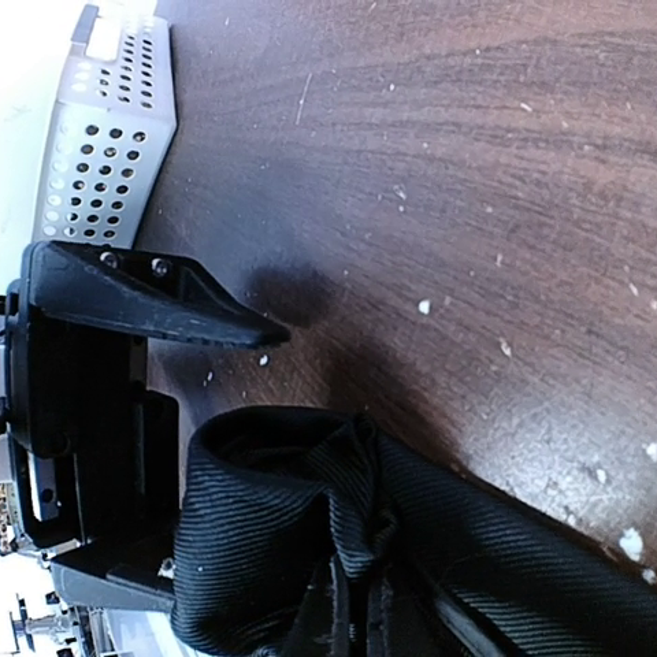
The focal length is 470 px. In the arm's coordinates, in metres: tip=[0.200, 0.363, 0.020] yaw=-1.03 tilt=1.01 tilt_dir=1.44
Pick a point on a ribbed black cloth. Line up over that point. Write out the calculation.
Ribbed black cloth: pixel (326, 541)
Spot straight below the gripper: (360, 574)
Error right in the picture ≈ 0.004 m
Error up in the picture ≈ 0.011 m
Picture right, in the arm's axes = (cos(yaw), sin(yaw)) = (cos(-1.03), sin(-1.03)) = (0.515, -0.857)
Picture up, in the arm's axes = (-sin(yaw), cos(yaw)) = (0.857, 0.515)
Move = error right · picture right + error up · picture up = 0.004 · (0.515, -0.857) + 0.011 · (0.857, 0.515) = (0.011, 0.002) m
Goal = tip + move = (0.200, 0.363) + (0.011, 0.002) = (0.211, 0.365) m
Length of the move = √(0.011² + 0.002²) = 0.011 m
Already lined up (within 0.02 m)? 0.011 < 0.02, so yes
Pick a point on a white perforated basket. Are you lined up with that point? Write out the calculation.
White perforated basket: pixel (114, 117)
Spot straight below the gripper: (360, 574)
Error right in the picture ≈ -0.177 m
Error up in the picture ≈ 0.199 m
Picture right, in the arm's axes = (cos(yaw), sin(yaw)) = (cos(-1.03), sin(-1.03)) = (0.515, -0.857)
Picture up, in the arm's axes = (-sin(yaw), cos(yaw)) = (0.857, 0.515)
Move = error right · picture right + error up · picture up = -0.177 · (0.515, -0.857) + 0.199 · (0.857, 0.515) = (0.079, 0.254) m
Goal = tip + move = (0.200, 0.363) + (0.079, 0.254) = (0.279, 0.617) m
Length of the move = √(0.079² + 0.254²) = 0.266 m
Lined up (within 0.02 m)? 0.266 ≥ 0.02, so no
